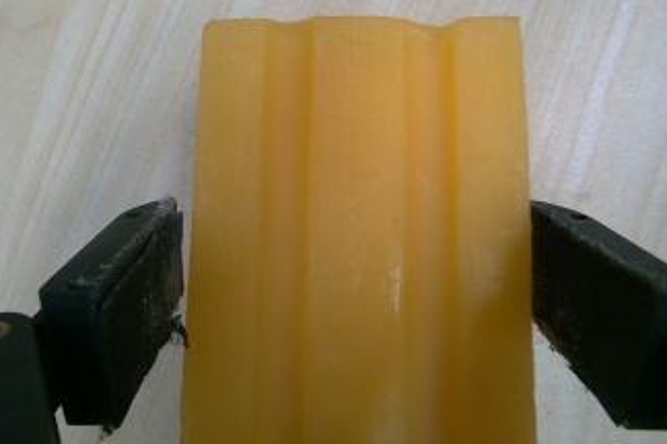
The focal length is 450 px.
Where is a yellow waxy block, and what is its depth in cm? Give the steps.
Position in the image: (359, 294)
Edge pixels: (194, 231), (530, 231)
Span in pixels = 530 - 194 = 336 px
Real span: about 5.9 cm
Distance = focal length * real span / span in pixels = 450 * 5.9 / 336 = 7.9 cm
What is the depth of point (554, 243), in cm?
8.1
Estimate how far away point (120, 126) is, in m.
0.13
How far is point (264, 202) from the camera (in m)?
0.08
